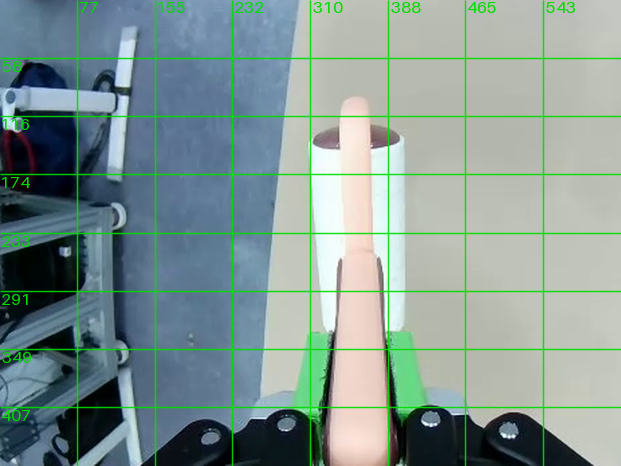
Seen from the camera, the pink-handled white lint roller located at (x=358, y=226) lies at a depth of 18.0cm.
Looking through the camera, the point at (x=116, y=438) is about 159.8cm away.
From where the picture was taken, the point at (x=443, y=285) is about 41.7cm away.
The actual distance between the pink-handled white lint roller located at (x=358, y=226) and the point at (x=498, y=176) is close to 25.5cm.
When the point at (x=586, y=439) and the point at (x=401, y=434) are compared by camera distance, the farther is the point at (x=586, y=439).
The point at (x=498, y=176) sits 38.9cm from the camera.
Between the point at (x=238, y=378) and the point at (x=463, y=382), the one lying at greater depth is the point at (x=238, y=378).
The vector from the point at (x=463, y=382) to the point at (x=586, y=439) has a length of 14.8cm.
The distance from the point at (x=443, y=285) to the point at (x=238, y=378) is 124.4cm.
